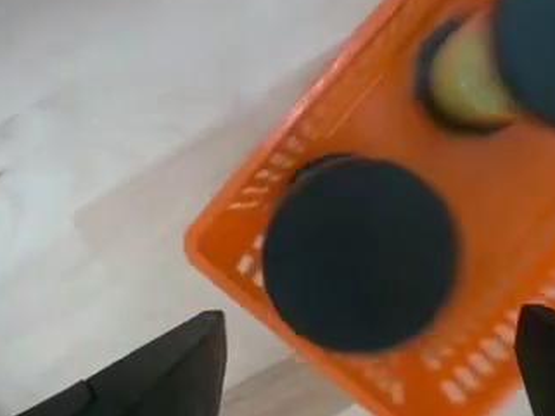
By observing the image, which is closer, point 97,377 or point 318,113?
point 97,377

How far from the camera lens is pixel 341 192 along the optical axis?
0.120m

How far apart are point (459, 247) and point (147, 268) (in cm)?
15.0

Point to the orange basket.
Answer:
[414,359]

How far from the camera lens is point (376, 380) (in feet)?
0.614

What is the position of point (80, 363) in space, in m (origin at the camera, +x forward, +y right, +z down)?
(0.241, -0.083, 0.066)

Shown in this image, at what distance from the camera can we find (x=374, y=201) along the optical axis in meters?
0.119

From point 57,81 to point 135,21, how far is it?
39 mm

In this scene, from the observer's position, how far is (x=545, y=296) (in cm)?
19.5

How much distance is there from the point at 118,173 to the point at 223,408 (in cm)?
10.8

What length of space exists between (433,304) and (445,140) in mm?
118

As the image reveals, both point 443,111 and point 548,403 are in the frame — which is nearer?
point 548,403

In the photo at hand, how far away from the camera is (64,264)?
237 millimetres

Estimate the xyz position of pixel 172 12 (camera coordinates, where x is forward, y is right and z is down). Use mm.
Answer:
(223, -40, -75)

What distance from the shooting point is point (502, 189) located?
22.0 cm

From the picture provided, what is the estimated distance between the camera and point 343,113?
220 millimetres

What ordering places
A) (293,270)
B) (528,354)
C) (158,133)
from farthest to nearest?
(158,133) → (293,270) → (528,354)

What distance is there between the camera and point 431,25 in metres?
0.215
